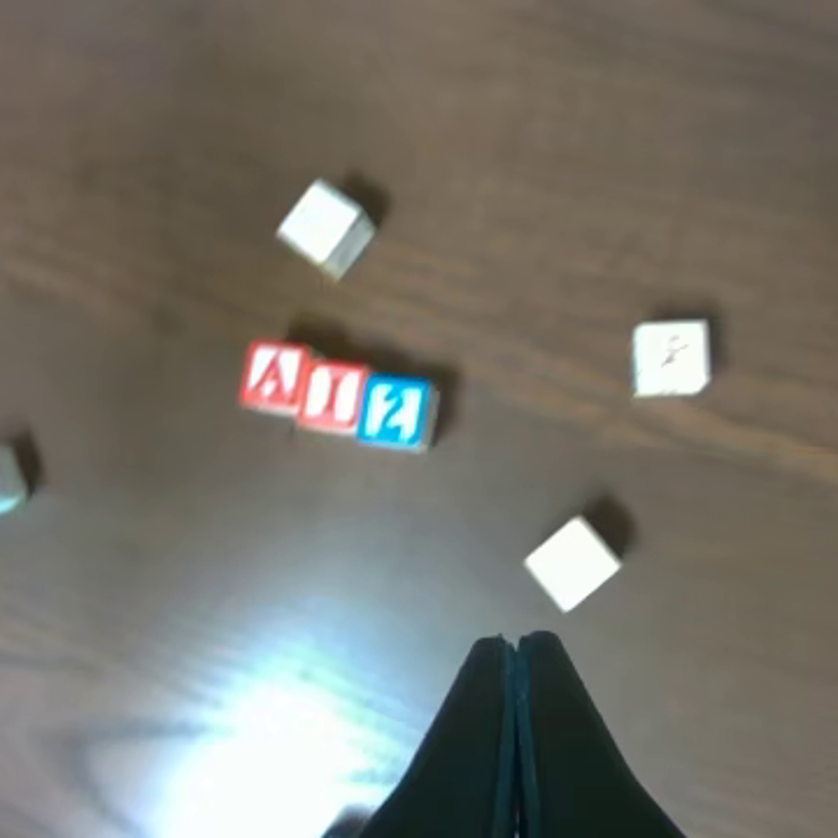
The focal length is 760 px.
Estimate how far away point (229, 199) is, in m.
0.407
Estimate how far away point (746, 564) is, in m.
0.353
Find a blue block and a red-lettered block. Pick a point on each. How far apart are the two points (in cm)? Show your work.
Blue block: at (401, 396), depth ≈ 35.0 cm
Red-lettered block: at (329, 415), depth ≈ 35.3 cm
Gap across the image ≈ 3.5 cm
Depth gap = 35.3 - 35.0 = 0.3 cm
Distance = √(gap across the image² + depth gap²) = √(3.5² + 0.3²) = 3.5 cm
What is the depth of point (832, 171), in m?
0.374
